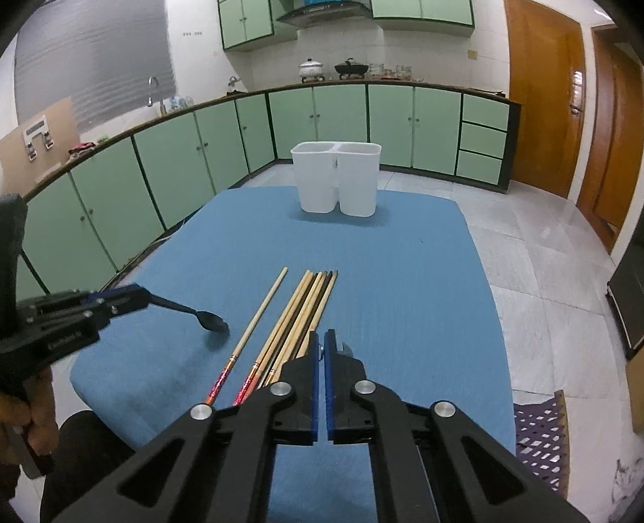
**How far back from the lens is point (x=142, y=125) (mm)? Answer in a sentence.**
The distance from the camera to point (x=142, y=125) is 1077mm.

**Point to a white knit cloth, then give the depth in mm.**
I don't see any white knit cloth in this image.

